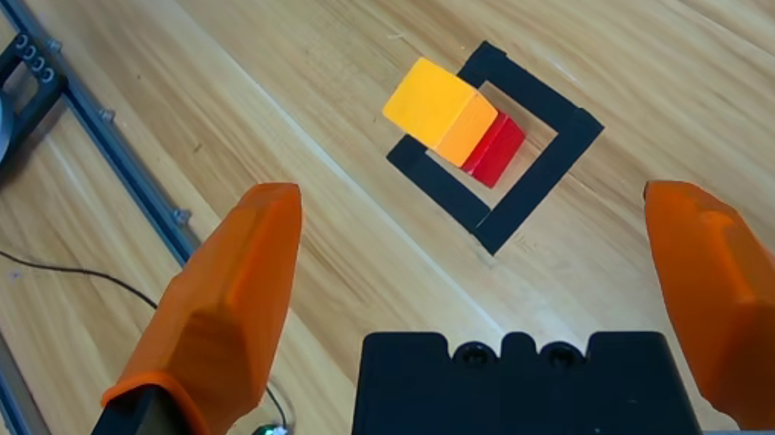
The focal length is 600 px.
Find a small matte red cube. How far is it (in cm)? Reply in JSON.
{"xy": [497, 149], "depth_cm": 34.7}
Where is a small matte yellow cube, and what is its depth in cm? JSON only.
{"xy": [436, 107], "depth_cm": 30.9}
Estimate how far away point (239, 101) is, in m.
0.464
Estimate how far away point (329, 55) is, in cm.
44.3
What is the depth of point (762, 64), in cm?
33.3
